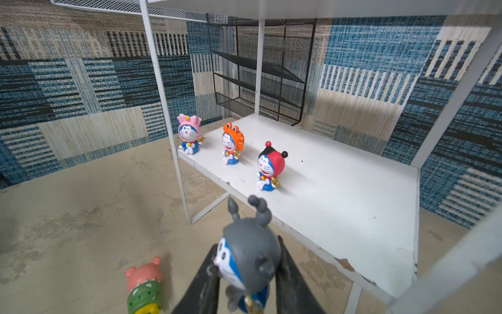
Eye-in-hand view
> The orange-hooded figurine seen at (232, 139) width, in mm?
Close to 26mm.
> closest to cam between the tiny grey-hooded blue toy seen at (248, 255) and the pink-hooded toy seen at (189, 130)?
Should be the tiny grey-hooded blue toy.
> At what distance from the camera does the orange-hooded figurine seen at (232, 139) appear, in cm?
Approximately 21.7cm.
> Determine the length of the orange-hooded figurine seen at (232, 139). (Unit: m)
I make the orange-hooded figurine seen at (232, 139) about 0.047m.
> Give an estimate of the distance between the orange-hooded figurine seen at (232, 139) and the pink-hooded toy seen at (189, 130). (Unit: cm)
It's about 6.6cm.
